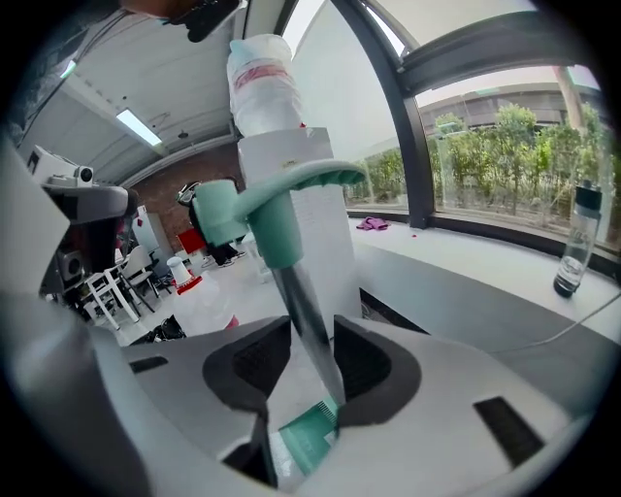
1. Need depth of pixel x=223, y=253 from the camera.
~205.6 cm.
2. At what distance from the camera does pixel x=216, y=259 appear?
~201.1 cm.
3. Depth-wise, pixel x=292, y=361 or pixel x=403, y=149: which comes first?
Pixel x=403, y=149.
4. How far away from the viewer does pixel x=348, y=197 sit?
~113.5 cm.
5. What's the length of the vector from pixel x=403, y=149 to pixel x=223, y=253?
~237.9 cm.
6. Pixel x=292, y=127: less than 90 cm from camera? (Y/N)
Y.
